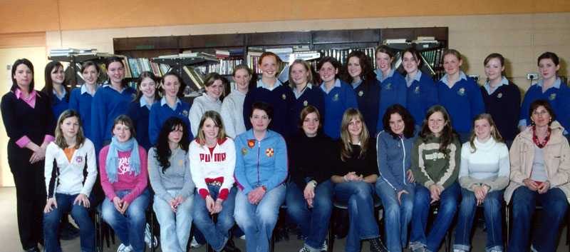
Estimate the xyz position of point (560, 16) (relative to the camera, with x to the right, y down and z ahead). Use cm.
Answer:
(383, -153, 566)

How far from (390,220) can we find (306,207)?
59cm

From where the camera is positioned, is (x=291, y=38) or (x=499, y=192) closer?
(x=499, y=192)

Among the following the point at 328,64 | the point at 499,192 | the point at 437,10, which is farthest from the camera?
the point at 437,10

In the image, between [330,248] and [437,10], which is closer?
[330,248]

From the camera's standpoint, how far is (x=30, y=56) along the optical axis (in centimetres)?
621

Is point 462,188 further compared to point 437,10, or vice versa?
point 437,10

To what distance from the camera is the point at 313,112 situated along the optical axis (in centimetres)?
308

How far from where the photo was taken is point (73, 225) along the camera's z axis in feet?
12.5

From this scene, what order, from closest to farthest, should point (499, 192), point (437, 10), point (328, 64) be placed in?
point (499, 192)
point (328, 64)
point (437, 10)

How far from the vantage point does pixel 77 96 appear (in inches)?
138

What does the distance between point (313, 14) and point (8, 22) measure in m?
4.62

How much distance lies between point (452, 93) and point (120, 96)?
2803 millimetres

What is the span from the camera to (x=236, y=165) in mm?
3041

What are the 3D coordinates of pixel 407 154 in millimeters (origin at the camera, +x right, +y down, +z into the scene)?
(922, 214, 3049)

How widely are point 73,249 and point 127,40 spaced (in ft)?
12.0

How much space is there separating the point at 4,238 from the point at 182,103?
1996mm

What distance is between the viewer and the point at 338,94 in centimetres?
343

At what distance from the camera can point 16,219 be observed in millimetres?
4273

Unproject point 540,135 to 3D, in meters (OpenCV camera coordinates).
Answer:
(1.90, 0.07, 3.03)

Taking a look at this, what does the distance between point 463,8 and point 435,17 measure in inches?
16.1

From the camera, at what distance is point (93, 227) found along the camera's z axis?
116 inches

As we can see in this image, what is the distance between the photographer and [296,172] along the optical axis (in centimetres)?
306
